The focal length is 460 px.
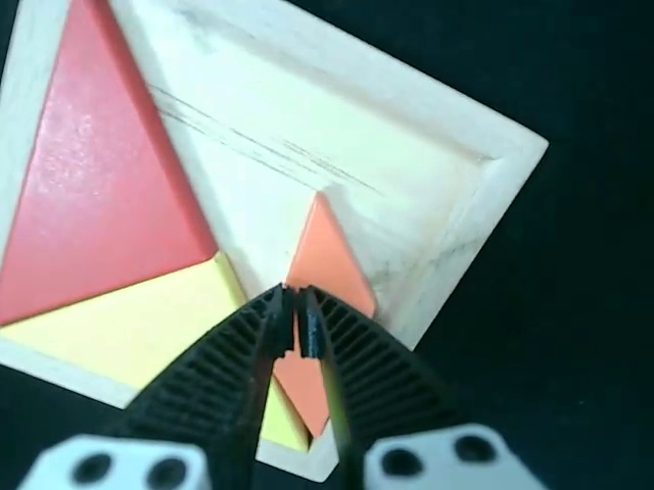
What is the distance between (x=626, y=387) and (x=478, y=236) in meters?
0.072

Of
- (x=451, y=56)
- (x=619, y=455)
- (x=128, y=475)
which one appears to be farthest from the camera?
(x=619, y=455)

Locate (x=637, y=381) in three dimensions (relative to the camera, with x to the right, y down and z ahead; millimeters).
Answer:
(91, 41, 140)

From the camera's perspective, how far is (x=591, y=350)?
136 millimetres

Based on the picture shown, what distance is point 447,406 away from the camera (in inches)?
3.45

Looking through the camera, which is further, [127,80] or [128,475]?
[127,80]

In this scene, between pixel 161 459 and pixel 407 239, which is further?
pixel 407 239

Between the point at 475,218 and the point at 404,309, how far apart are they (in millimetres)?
32

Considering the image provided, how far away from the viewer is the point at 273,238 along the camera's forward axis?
0.405 feet

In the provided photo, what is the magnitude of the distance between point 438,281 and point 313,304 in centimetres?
3.4

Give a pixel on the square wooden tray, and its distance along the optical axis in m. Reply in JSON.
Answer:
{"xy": [450, 123], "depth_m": 0.109}

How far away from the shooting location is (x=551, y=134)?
114 millimetres

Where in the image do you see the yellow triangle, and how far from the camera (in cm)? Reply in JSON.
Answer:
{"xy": [134, 327], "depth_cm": 13.2}

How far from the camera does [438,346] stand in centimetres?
13.6

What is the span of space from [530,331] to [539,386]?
20 millimetres

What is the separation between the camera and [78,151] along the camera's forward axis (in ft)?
0.383

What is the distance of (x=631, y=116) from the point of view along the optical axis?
0.112 meters

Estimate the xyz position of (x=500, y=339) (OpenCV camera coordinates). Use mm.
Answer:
(48, 28, 135)

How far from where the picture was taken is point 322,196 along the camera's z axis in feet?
0.390
